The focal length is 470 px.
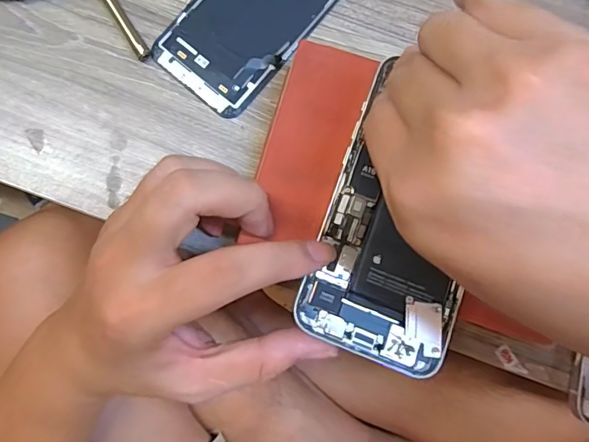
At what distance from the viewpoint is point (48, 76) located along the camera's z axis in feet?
0.838

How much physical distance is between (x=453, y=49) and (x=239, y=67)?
146 millimetres

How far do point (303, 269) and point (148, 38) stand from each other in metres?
0.168

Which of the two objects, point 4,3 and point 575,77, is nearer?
point 575,77

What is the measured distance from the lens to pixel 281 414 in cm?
45.6

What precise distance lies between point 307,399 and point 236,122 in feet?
0.993

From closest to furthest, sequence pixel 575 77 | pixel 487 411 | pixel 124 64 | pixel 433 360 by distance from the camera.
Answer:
pixel 575 77, pixel 433 360, pixel 124 64, pixel 487 411

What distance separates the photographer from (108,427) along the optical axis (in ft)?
1.069

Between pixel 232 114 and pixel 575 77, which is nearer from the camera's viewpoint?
pixel 575 77

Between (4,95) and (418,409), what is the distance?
1.466 feet

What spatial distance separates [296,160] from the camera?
0.239 m

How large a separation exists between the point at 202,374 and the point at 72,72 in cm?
18.5

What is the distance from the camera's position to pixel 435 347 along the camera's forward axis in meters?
0.237

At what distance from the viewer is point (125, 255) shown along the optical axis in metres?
0.201

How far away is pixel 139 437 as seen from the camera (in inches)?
13.46

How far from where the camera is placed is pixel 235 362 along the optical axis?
23.1cm

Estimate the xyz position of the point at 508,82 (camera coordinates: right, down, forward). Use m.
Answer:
(0.061, -0.041, 0.142)

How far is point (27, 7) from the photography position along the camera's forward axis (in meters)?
0.253

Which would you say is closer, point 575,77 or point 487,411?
point 575,77

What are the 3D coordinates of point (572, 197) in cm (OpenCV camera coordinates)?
(7.4, -0.8, 14.0)

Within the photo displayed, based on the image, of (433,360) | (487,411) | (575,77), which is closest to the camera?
(575,77)

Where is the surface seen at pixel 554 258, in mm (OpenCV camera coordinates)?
(71, 9, 144)

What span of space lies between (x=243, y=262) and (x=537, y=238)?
10.5 centimetres
